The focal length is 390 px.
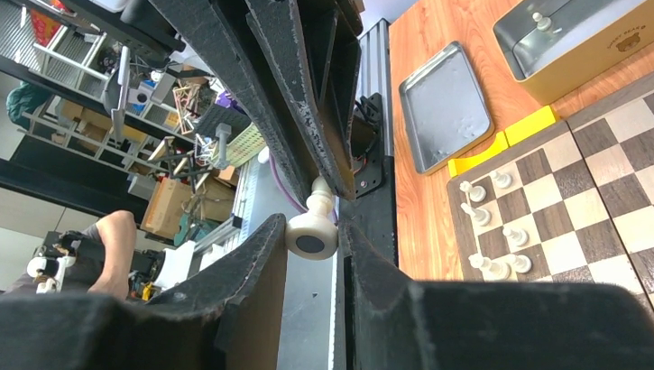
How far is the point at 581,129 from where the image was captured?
1.164ft

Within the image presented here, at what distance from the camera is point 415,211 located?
52.5cm

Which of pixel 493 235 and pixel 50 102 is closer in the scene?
pixel 493 235

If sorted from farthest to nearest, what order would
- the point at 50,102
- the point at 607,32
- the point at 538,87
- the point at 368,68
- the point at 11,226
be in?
the point at 50,102, the point at 11,226, the point at 368,68, the point at 538,87, the point at 607,32

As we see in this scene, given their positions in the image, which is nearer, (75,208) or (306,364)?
(306,364)

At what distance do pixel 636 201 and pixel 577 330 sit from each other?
34.8cm

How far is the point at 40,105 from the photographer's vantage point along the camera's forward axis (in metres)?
3.83

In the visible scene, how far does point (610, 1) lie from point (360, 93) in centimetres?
43.1

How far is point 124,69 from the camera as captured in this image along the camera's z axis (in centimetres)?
76.9

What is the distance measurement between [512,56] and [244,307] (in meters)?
0.49

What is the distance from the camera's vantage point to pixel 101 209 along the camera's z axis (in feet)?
13.43

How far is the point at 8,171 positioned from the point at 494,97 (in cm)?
442.9

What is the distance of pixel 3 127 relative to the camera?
3.64 metres

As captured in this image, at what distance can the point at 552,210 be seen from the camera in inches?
13.75

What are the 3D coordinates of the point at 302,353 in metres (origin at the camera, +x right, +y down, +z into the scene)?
(-0.037, 0.259, 0.601)

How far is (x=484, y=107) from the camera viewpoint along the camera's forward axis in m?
0.48

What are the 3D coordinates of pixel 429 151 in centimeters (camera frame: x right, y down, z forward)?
(14.3, -4.7, 53.8)

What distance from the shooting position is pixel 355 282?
8.4 centimetres

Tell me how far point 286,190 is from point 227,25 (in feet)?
2.40

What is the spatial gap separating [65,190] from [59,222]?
32.1 cm

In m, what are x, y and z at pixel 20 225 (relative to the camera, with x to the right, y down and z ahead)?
(-2.878, 0.377, 3.615)

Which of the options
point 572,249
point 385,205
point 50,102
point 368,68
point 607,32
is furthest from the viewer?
point 50,102
